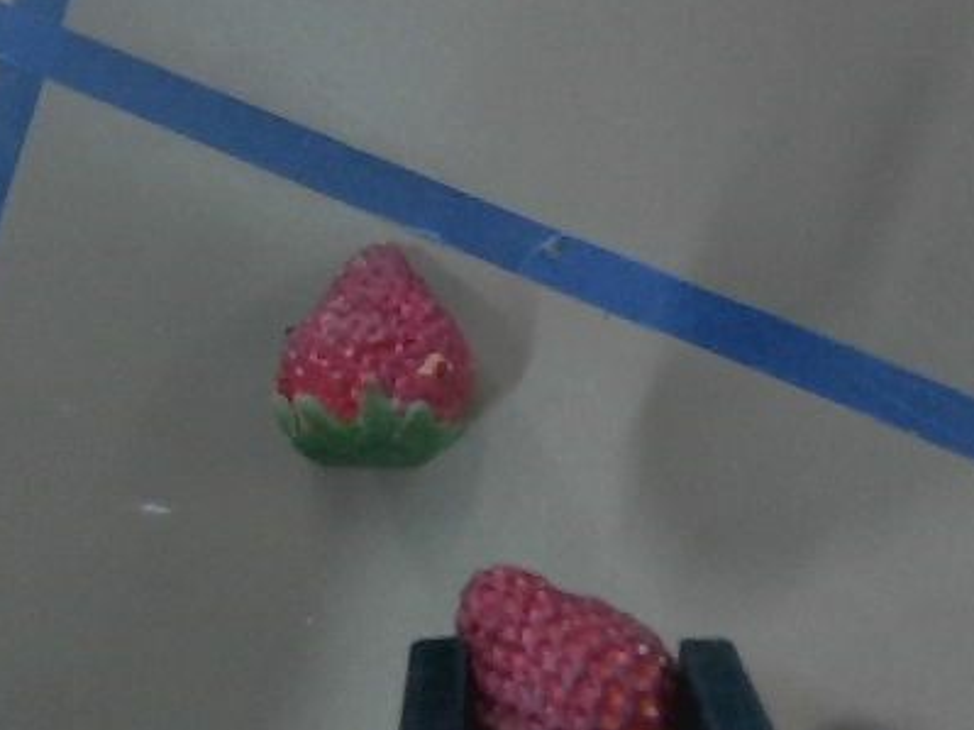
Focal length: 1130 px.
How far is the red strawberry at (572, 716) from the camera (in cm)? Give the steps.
Physical span ≈ 2.4 cm
Edge pixels: (474, 716), (672, 716)
Apparent span = 672 − 474 = 198 px
Distance from the camera = focal length × physical span / apparent span = 1130 × 2.4 / 198 = 13.7 cm
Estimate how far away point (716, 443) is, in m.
0.20
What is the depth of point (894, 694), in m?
0.20
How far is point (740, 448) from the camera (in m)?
0.19
